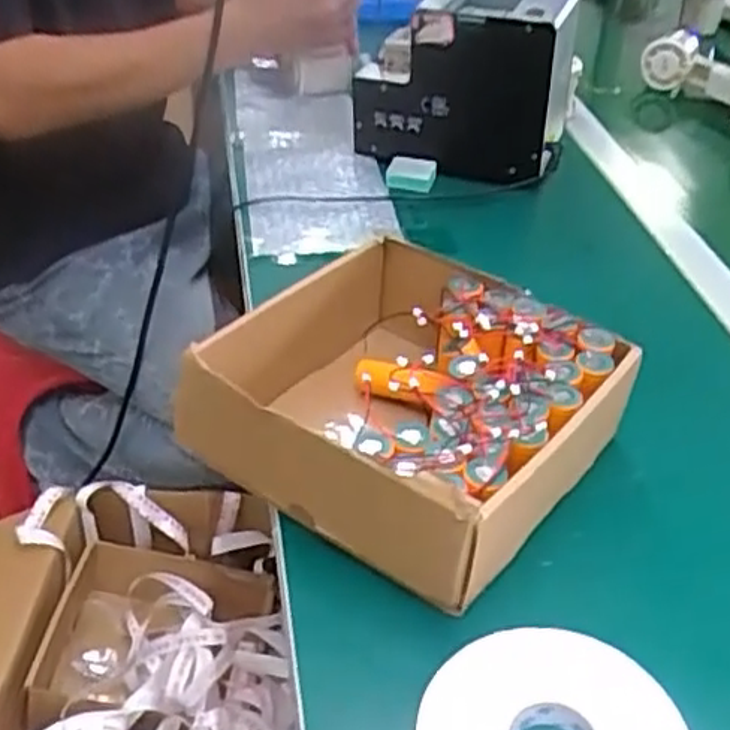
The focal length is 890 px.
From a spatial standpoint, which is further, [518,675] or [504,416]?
[504,416]

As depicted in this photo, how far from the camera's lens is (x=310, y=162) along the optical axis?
2.741ft

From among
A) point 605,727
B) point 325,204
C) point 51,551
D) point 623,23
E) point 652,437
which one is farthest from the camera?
point 623,23

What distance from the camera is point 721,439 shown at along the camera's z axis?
0.56 m

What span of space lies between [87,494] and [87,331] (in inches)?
7.30

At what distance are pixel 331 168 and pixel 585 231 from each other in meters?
0.24

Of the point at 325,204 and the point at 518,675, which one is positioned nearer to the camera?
the point at 518,675

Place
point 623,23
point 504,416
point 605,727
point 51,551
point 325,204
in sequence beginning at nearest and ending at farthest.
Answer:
point 605,727, point 504,416, point 325,204, point 51,551, point 623,23

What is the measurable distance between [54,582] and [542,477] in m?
0.59

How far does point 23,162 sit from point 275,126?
26.0 cm

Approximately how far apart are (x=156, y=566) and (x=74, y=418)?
0.934 feet

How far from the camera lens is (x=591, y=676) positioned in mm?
404

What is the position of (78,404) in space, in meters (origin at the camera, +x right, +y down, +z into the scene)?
(-0.353, 0.050, 1.123)

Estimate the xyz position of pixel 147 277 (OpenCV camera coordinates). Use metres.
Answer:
(-0.253, -0.101, 1.063)

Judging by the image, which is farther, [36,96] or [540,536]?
[36,96]

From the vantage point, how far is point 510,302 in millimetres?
548

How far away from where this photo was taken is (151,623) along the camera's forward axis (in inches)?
36.68

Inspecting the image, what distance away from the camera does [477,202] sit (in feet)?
2.69

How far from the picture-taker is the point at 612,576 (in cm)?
47.4

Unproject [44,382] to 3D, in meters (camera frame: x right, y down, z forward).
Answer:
(-0.409, 0.023, 1.163)

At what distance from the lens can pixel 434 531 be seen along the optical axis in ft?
1.38

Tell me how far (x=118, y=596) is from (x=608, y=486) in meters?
0.59

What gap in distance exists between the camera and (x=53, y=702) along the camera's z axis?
2.519 ft
